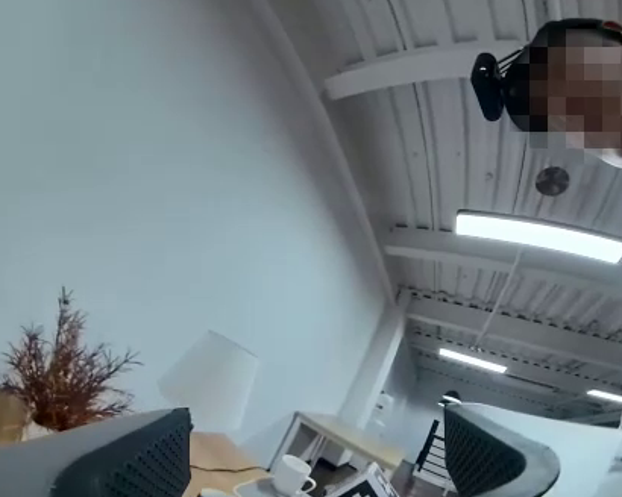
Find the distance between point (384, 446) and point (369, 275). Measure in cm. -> 183.9 centimetres
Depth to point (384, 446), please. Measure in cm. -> 163.1 centimetres
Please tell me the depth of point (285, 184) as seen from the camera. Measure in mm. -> 1492 millimetres
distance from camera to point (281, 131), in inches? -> 56.2 inches
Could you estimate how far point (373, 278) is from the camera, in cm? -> 270.3 centimetres
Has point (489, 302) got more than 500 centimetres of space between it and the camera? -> No
